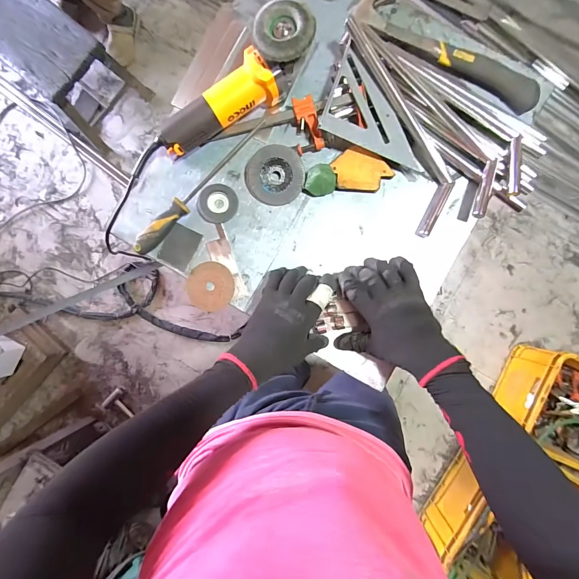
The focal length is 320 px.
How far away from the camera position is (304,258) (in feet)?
1.826

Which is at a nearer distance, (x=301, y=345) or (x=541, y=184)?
(x=301, y=345)

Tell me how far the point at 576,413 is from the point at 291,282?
146.4 cm

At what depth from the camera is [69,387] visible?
152.1 centimetres

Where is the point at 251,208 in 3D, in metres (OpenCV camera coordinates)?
(-0.066, -0.140, 0.562)

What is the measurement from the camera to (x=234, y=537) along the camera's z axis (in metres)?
0.252

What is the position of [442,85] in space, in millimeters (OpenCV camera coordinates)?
(261, -348, 553)

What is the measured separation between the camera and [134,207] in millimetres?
570

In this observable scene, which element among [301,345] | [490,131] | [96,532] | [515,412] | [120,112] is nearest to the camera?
[96,532]

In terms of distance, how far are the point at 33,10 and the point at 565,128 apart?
6.843ft

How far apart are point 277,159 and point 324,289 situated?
0.760 feet

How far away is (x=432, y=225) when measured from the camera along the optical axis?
53.6 cm

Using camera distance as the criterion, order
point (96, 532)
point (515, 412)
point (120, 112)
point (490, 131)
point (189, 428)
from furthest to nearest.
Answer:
point (120, 112) → point (515, 412) → point (490, 131) → point (189, 428) → point (96, 532)

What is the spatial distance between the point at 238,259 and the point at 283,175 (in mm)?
162

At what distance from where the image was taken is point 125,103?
1476 millimetres

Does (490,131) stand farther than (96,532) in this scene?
Yes

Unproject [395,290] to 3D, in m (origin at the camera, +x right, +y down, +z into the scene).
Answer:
(0.158, 0.002, 0.483)

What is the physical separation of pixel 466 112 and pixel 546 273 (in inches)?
49.11

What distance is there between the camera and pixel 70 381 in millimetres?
1507

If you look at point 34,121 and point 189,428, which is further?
point 34,121

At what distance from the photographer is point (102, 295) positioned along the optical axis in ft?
4.870

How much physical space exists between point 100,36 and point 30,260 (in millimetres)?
1070

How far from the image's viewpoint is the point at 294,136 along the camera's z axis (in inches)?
22.09
